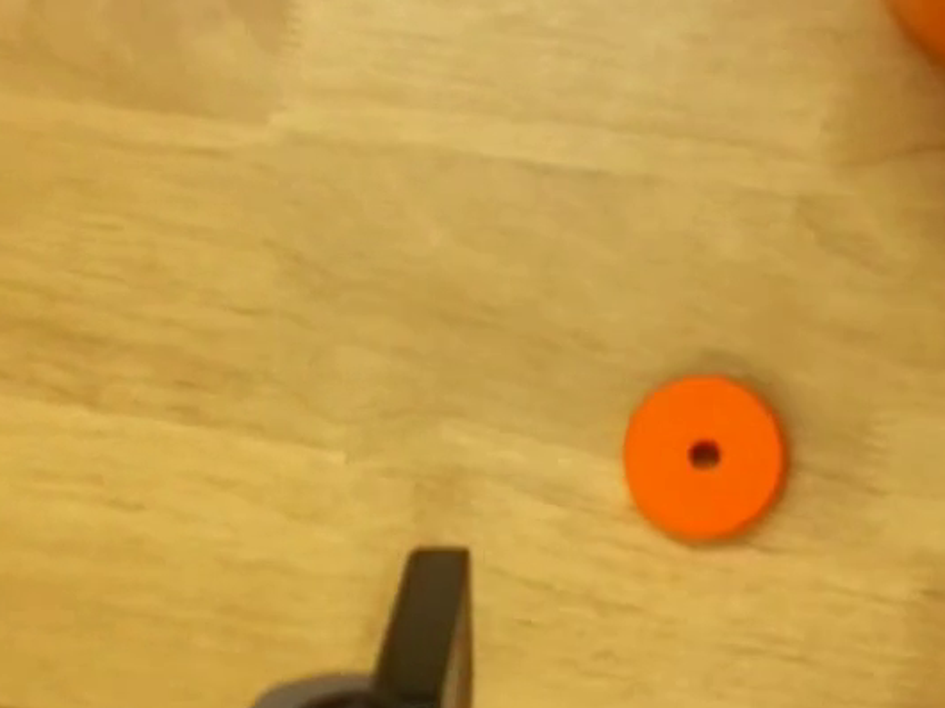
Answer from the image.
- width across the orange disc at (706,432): 35 millimeters.
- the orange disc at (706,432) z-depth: 290 millimeters.
